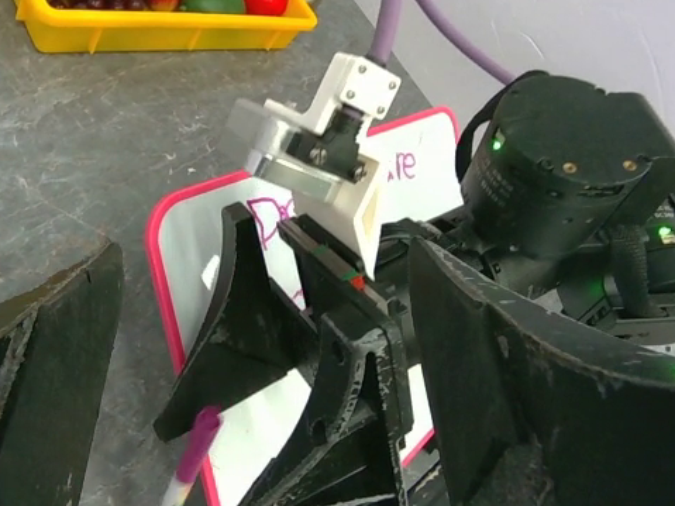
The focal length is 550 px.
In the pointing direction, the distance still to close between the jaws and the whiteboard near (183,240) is 9 centimetres.
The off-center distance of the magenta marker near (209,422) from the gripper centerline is 3 centimetres to the left.
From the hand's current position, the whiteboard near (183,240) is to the left.
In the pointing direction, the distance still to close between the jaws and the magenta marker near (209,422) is 1 centimetre.
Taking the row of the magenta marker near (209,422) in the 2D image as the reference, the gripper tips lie above it.
